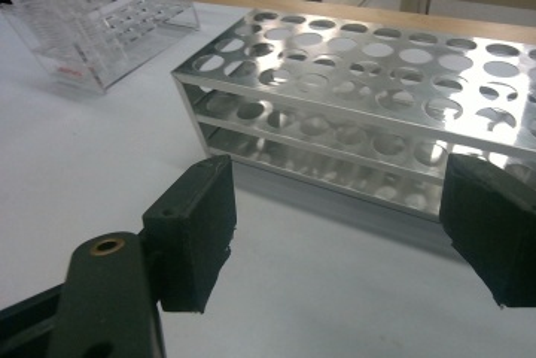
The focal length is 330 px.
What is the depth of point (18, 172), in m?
0.250
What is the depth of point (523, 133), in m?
0.142
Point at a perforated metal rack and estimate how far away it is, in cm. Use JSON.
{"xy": [338, 100], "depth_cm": 16.4}
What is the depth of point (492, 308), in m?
0.166
